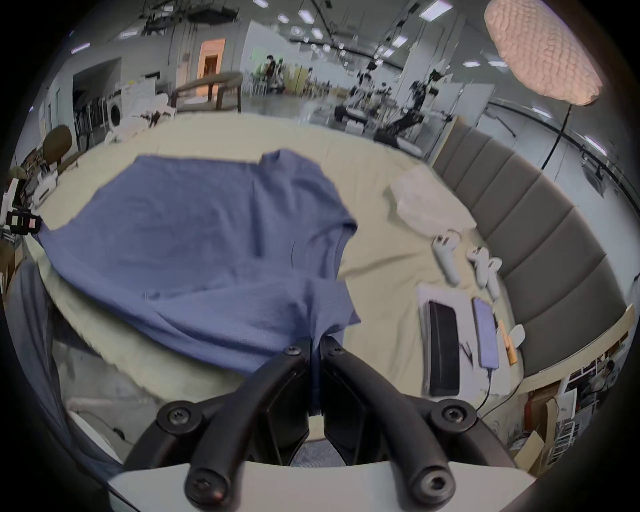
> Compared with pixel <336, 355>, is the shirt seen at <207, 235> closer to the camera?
No
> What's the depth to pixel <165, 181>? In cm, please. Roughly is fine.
33 cm
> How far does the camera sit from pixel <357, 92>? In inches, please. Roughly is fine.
111 in
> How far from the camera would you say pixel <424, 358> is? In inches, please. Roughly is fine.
9 in
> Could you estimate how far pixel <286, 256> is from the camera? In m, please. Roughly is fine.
0.28 m
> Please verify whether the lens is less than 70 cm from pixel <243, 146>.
Yes
